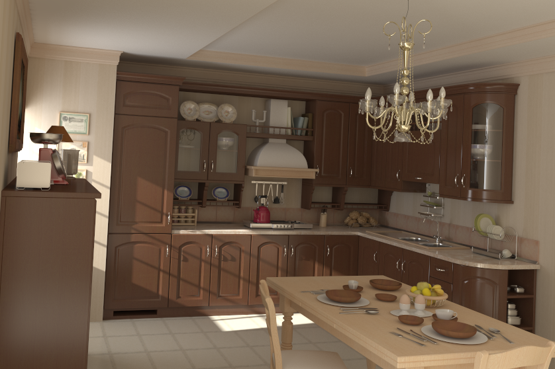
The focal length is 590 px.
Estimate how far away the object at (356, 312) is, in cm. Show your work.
Edge pixels: (340, 312), (378, 312)
True size ≈ 20.5 cm
Size in pixels = 378 - 340 = 38 px
Distance = focal length × true size / size in pixels = 590 × 20.5 / 38 = 318.3 cm
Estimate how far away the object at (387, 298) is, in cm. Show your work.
Edge pixels: (375, 297), (397, 297)
True size ≈ 12.9 cm
Size in pixels = 397 - 375 = 22 px
Distance = focal length × true size / size in pixels = 590 × 12.9 / 22 = 346.0 cm
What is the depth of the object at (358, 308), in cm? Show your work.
Edge pixels: (339, 308), (377, 308)
True size ≈ 20.6 cm
Size in pixels = 377 - 339 = 38 px
Distance = focal length × true size / size in pixels = 590 × 20.6 / 38 = 319.8 cm
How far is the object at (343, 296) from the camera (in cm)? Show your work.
Edge pixels: (326, 295), (361, 296)
True size ≈ 20.2 cm
Size in pixels = √((361 - 326)² + (296 - 295)²) = 35 px
Distance = focal length × true size / size in pixels = 590 × 20.2 / 35 = 340.5 cm
